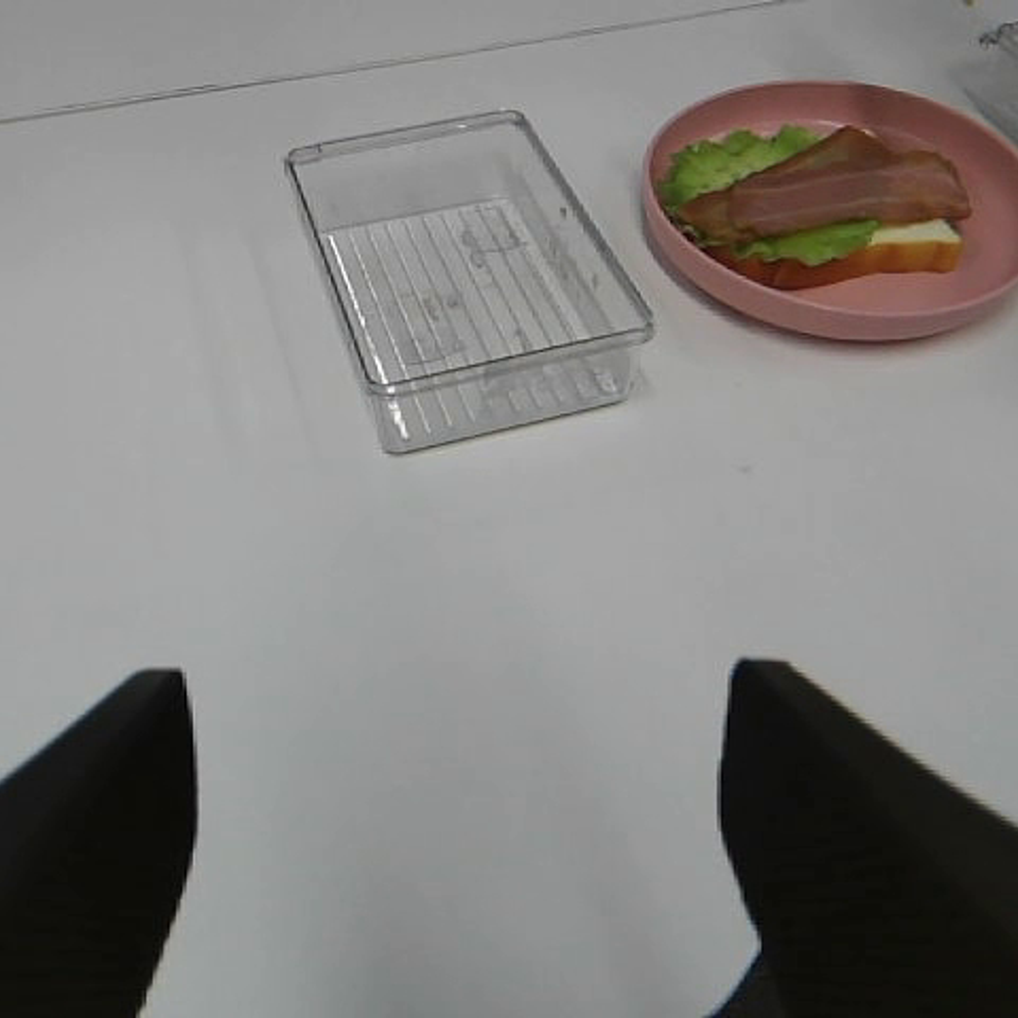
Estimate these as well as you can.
1. Suppose two copies of the bacon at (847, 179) slid sideways at the same speed in opposite directions. Which way, right or left, is the one that exits the photo first going?
A) right B) left
A
2. If the hand sits mid-frame, which side of it, right or left, has more room to spare because of the sandwich?
A) right B) left
B
3. Would the bacon get closer to the centre if the camera's view shifted left?
A) yes B) no
B
4. Does the right half of the photo contain more or less of the sandwich than the left half?
A) more B) less
A
